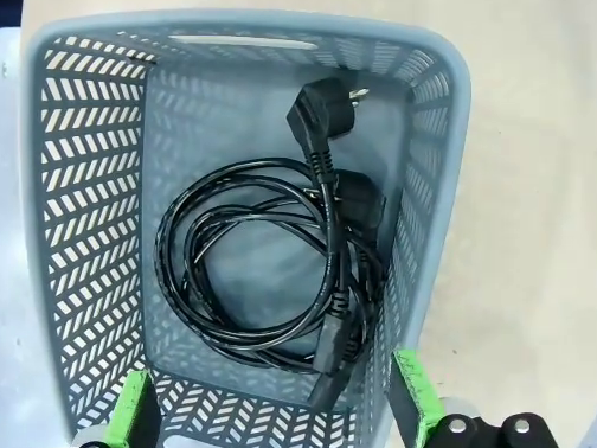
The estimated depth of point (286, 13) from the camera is 16.3 cm.
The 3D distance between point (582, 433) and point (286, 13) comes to 44.8 cm.
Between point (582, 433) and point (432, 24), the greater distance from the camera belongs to point (582, 433).
